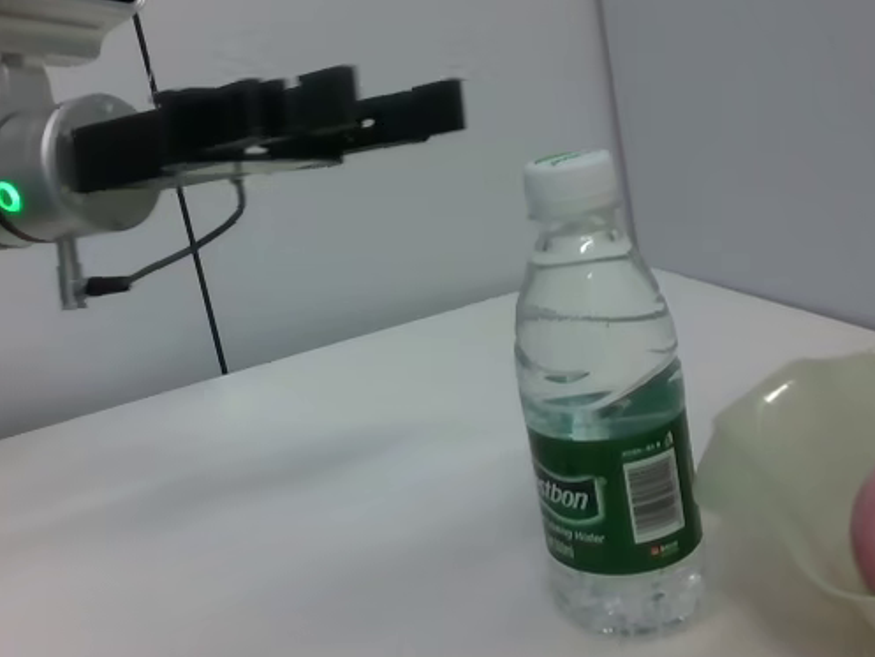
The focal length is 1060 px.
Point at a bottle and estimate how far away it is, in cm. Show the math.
Location: (606, 421)
Endpoints: (562, 153), (642, 635)
Size in pixels = √((642 - 562)² + (635 - 153)²) = 489 px
Real size ≈ 17.7 cm
Depth = focal length · real size / size in pixels = 1060 · 17.7 / 489 = 38.4 cm
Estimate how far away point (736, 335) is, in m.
0.68
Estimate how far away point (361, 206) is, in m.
0.83
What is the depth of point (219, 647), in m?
0.44
